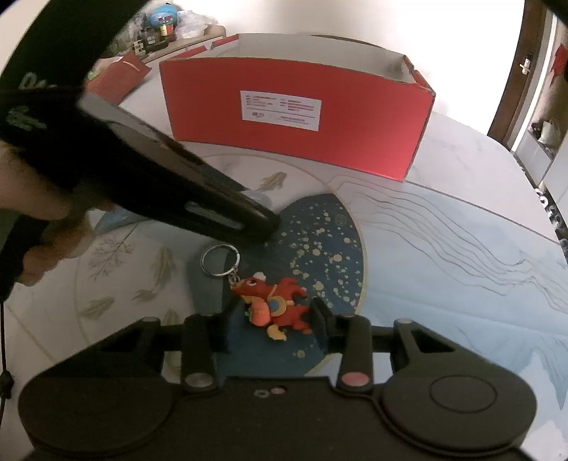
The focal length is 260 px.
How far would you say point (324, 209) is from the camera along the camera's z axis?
0.745 feet

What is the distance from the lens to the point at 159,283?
0.178 meters

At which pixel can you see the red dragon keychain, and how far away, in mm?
(275,306), 143 mm

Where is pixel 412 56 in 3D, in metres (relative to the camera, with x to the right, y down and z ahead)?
(0.550, -0.760, 0.777)

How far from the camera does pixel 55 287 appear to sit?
6.66 inches

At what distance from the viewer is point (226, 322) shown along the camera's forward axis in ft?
0.320

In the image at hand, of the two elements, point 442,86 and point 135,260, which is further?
point 442,86

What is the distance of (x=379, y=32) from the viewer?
75.2cm

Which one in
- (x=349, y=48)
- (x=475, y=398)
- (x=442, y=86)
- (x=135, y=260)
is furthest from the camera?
(x=442, y=86)

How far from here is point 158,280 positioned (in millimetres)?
180

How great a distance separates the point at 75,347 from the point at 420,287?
26.5cm

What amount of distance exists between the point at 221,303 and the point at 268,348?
0.044 metres

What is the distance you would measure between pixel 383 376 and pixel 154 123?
417 mm

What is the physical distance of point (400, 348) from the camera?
2.94 inches

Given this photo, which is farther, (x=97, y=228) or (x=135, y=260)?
(x=97, y=228)

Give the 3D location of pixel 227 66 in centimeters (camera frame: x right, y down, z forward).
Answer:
(-4.8, -16.5, 20.7)

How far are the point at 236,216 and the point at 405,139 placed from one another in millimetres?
197

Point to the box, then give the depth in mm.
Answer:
(294,114), 233 mm

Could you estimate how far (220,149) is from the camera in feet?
0.937
